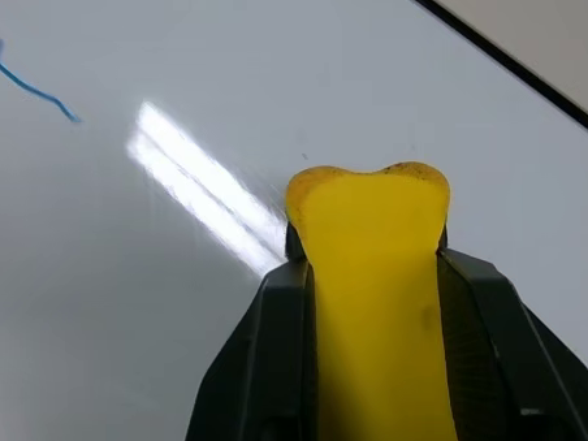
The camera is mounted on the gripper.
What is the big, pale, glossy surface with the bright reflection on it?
A whiteboard
does the eraser at (x=370, y=306) exceed 4cm in distance from the camera
True or false?
True.
Kindly provide the distance between the surface at (x=53, y=126) and the eraser at (x=370, y=306). Roughly is fine.
11cm.
In the actual world, the surface at (x=238, y=341) is how far from the surface at (x=324, y=256)? Roughly is fine.
3cm.
How far does the camera sit from the surface at (x=53, y=126)? Roughly is fine.
15cm.
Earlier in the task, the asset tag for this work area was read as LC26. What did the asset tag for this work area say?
LC26
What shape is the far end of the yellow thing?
It has two rounded bumps with a shallow dip between them.
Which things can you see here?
A whiteboard, a yellow eraser, a blue marker line and black gripper fingers
